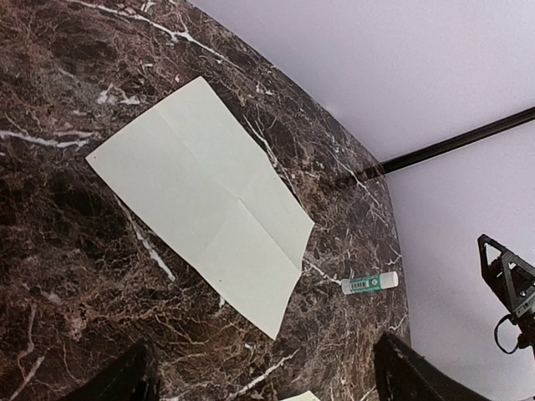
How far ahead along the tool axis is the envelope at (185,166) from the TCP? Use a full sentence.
Along the tool axis, the envelope at (185,166) sits beyond the tool tip by 19 centimeters.

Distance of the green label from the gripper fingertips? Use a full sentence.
The gap from the gripper tips to the green label is around 36 centimeters.

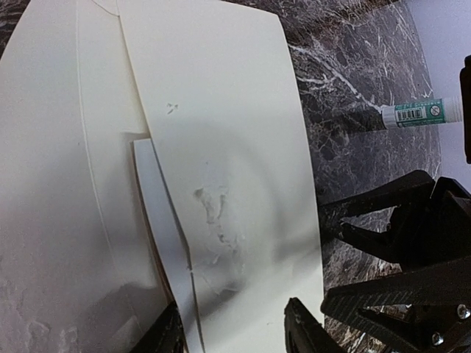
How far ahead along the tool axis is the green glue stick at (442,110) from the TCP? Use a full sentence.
Along the tool axis, the green glue stick sits beyond the tool tip by 11 centimeters.

